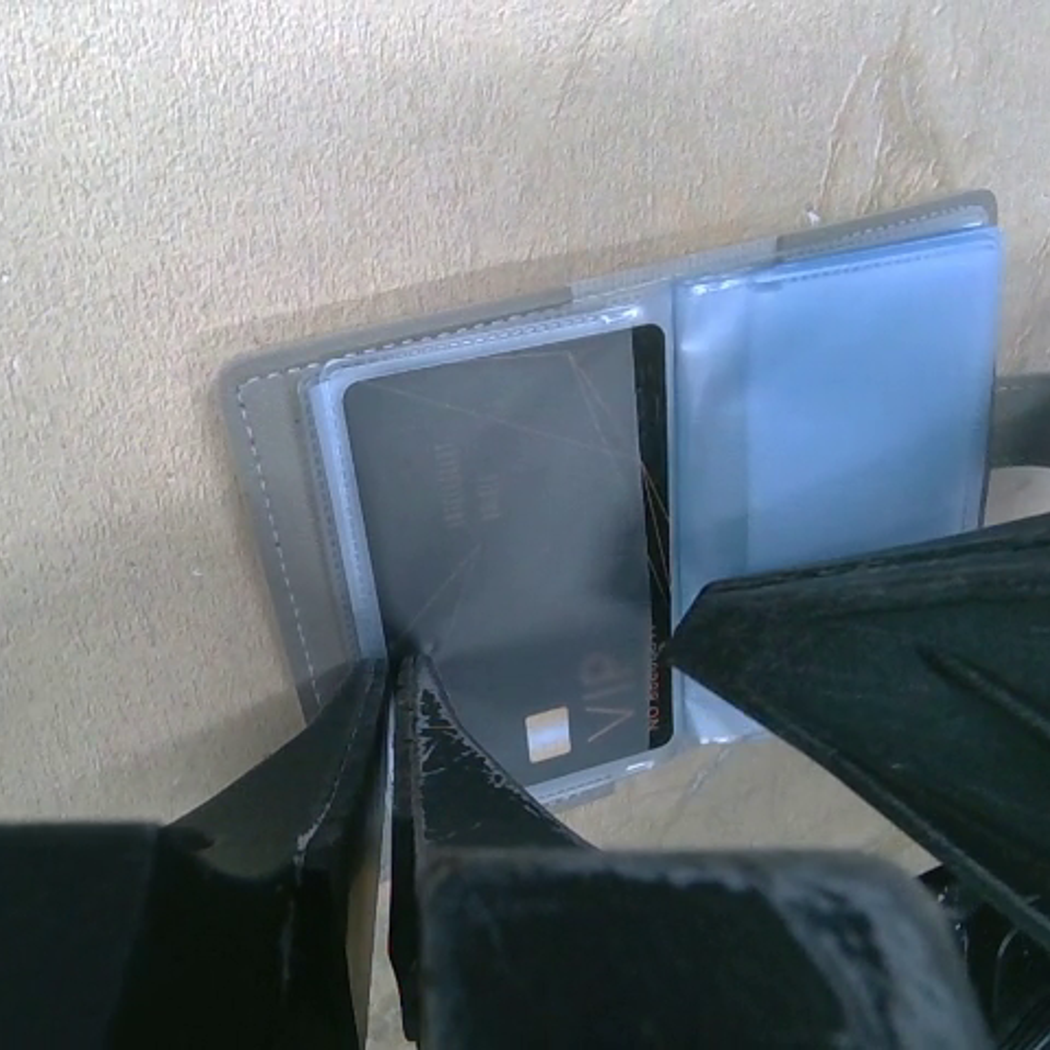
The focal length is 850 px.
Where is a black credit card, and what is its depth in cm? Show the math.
Position in the image: (508, 469)
Endpoints: (377, 592), (666, 541)
Apparent size = √((666 − 377)² + (592 − 541)²) = 293 px
True size ≈ 5.5 cm
Distance from the camera = focal length × true size ÷ apparent size = 850 × 5.5 ÷ 293 = 16.0 cm
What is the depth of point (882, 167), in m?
0.164
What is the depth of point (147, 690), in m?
0.141
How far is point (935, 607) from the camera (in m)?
0.117
